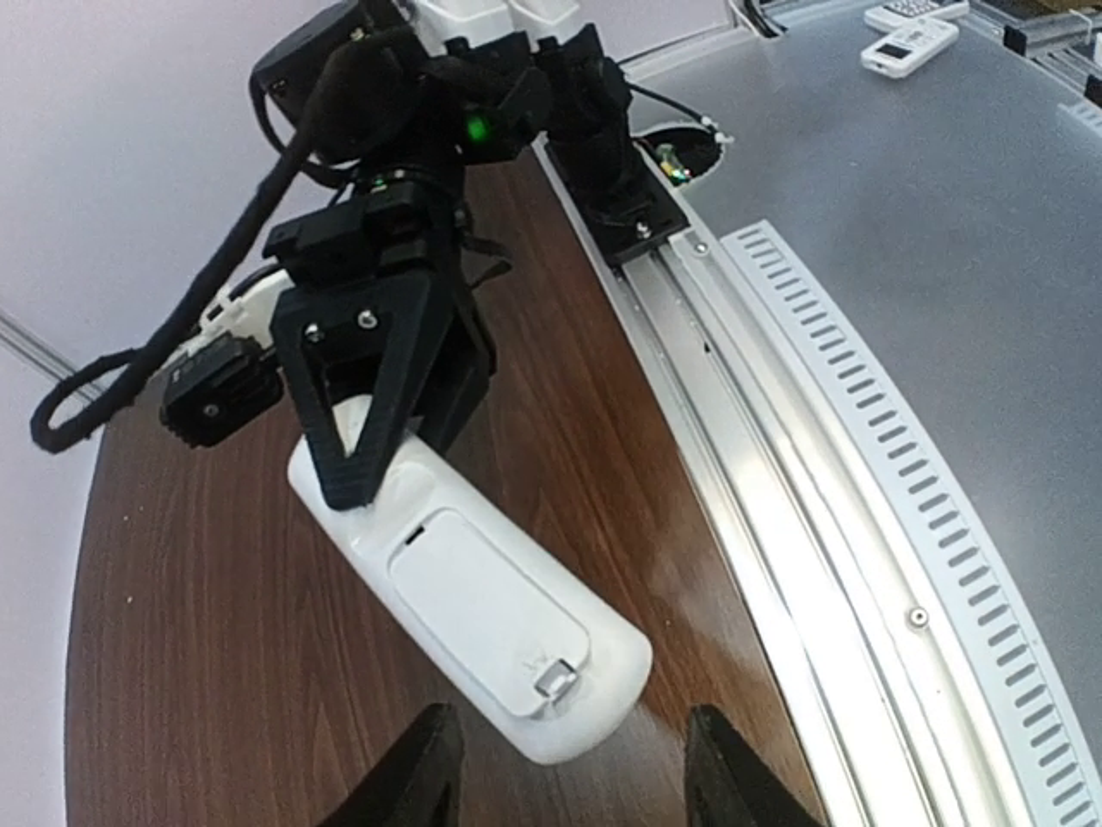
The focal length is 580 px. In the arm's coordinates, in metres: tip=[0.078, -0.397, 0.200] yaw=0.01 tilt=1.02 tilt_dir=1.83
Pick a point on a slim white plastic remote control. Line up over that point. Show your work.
Slim white plastic remote control: at (529, 645)
Going straight down, the gripper lands at: (719, 737)
Gap right in the image ≈ -0.024 m
Gap up in the image ≈ 0.022 m
Image right, in the arm's axes = (cos(yaw), sin(yaw)) = (cos(0.01), sin(0.01)) = (1.000, 0.010)
Image up, in the arm's axes = (-sin(yaw), cos(yaw)) = (-0.010, 1.000)
Move = gap right · image right + gap up · image up = -0.024 · (1.000, 0.010) + 0.022 · (-0.010, 1.000) = (-0.024, 0.022) m
Goal = tip + move = (0.078, -0.397) + (-0.024, 0.022) = (0.054, -0.375) m
Length of the move = √((-0.024)² + 0.022²) = 0.033 m
Already lined up (within 0.02 m)? 0.033 ≥ 0.02, so no
